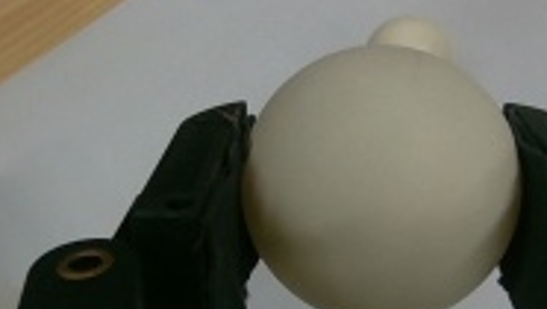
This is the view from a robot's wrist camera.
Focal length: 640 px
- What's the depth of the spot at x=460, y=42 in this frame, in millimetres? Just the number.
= 318
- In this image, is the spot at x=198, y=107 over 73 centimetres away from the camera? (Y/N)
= N.
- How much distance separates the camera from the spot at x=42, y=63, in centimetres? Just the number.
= 34.7
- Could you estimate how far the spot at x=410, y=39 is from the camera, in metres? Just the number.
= 0.281
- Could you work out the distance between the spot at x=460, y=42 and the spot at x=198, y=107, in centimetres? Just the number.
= 13.6
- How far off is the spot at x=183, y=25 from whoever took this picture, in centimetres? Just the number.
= 34.6
